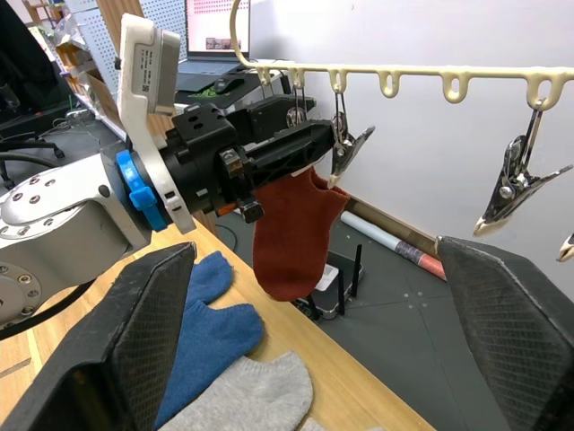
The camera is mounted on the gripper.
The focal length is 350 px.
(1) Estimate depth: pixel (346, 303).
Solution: 1095 mm
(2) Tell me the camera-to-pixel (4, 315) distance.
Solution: 177 mm
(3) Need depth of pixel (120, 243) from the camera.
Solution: 198 mm
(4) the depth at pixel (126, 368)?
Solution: 61 mm
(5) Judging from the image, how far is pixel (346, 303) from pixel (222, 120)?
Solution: 983 mm
